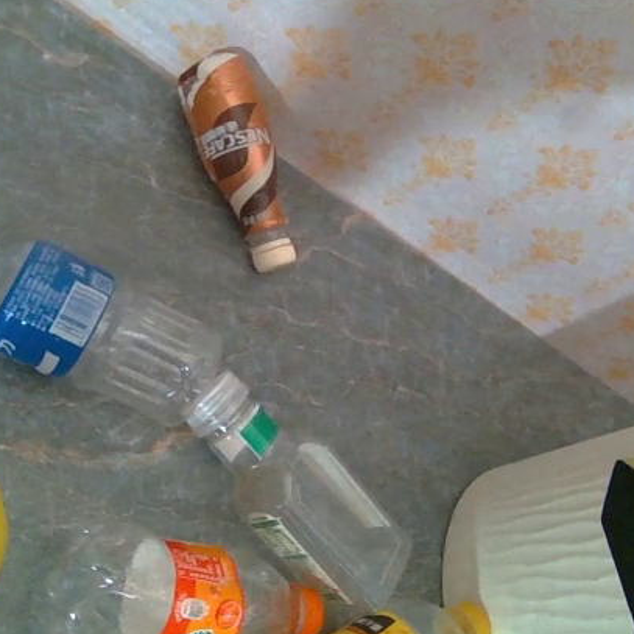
Q: If a push sent the blue-labelled bottle seen at 61,320 sliding toward the brown bottle seen at 232,148, which direction would it head from the camera's viewpoint, right or left? Format: JSON
A: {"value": "right"}
Q: Tap the brown bottle seen at 232,148 on its left side, camera view. Does the brown bottle seen at 232,148 end up farther or closer, relative to the blue-labelled bottle seen at 61,320? Format: JSON
A: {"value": "farther"}
Q: Does the blue-labelled bottle seen at 61,320 miss out on being the less distant of it and the brown bottle seen at 232,148 from the lens? Format: JSON
A: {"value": "no"}
